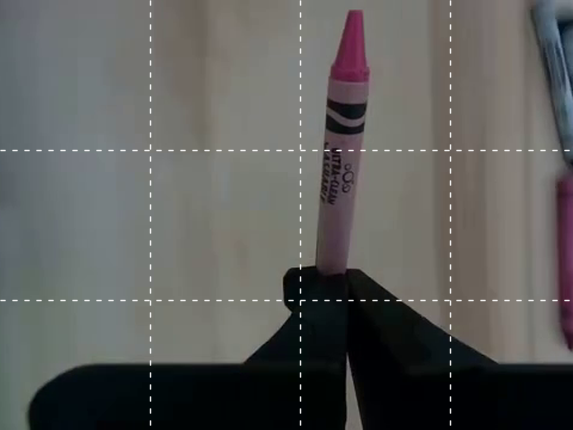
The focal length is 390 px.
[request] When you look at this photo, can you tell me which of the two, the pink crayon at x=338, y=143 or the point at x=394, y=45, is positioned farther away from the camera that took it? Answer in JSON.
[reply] {"answer": "point at x=394, y=45"}
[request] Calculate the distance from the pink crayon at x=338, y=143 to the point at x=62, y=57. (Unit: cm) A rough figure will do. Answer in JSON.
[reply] {"answer_cm": 17}
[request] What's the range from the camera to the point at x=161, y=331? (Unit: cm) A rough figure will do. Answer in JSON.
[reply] {"answer_cm": 19}
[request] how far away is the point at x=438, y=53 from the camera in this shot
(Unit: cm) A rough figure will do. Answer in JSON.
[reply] {"answer_cm": 19}
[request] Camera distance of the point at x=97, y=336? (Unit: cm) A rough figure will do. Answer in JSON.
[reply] {"answer_cm": 19}
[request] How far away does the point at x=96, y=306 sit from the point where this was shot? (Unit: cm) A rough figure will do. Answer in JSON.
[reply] {"answer_cm": 19}
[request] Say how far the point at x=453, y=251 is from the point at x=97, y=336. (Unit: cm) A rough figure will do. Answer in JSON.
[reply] {"answer_cm": 18}
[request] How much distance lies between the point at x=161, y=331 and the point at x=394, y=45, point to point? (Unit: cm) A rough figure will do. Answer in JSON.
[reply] {"answer_cm": 18}
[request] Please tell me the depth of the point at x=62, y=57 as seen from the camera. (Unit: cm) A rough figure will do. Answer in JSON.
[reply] {"answer_cm": 19}
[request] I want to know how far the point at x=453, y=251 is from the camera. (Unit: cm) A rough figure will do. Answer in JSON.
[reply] {"answer_cm": 19}
